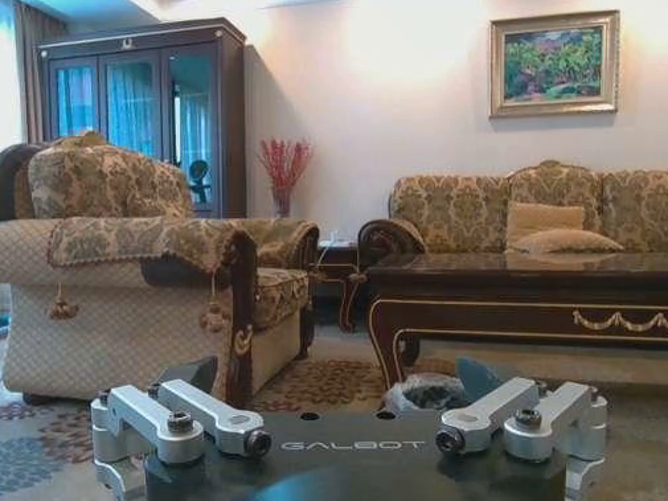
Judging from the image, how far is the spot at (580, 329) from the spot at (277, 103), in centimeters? 290.4 centimeters
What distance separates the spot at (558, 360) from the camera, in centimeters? 244.1 centimeters
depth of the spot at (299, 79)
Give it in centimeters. 382.4 centimeters
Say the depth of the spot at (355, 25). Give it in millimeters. 3723 millimeters
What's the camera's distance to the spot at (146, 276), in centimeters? 152.5 centimeters
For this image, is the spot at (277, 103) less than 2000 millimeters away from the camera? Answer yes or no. no
